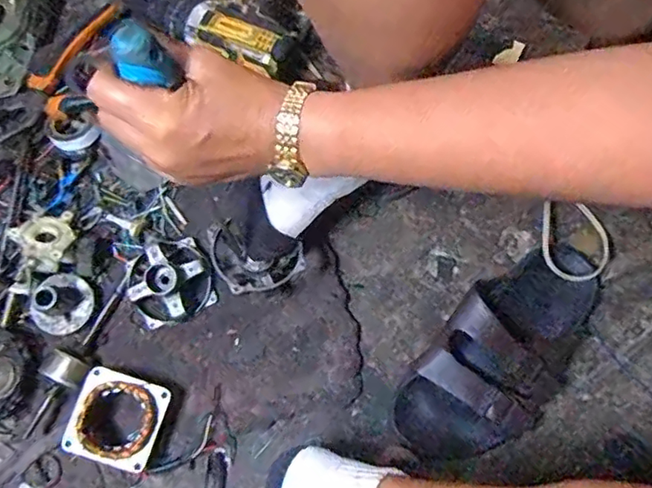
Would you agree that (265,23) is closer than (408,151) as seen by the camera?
No

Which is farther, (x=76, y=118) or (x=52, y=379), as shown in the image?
(x=76, y=118)

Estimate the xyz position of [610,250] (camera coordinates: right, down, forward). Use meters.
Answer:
(0.275, 0.006, 0.538)

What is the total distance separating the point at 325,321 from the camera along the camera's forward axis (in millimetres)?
553

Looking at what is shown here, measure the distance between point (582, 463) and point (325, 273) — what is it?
0.974 ft

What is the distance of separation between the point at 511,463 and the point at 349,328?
0.628ft

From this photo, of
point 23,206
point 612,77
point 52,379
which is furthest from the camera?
point 23,206

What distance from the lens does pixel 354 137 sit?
31.5 centimetres

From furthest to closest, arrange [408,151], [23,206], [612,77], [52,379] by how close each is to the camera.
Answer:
[23,206], [52,379], [408,151], [612,77]

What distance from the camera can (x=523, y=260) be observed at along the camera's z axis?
55.6cm

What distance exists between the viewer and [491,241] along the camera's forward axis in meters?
0.580

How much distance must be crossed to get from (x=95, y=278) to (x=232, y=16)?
303 millimetres

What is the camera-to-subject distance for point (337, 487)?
391 mm

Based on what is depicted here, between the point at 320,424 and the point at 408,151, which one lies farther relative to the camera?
the point at 320,424

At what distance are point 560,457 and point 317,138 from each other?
1.277 ft

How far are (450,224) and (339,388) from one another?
20.4cm

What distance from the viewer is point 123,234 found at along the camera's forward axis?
56.6 centimetres

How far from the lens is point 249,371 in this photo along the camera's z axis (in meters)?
0.536

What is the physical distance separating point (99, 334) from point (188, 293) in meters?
0.093

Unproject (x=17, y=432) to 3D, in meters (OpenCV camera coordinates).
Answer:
(-0.292, 0.179, 0.521)

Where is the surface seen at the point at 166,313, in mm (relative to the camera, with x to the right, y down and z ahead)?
(-156, 68, 540)

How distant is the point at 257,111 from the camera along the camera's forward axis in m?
0.329

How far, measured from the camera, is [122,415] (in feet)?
1.707
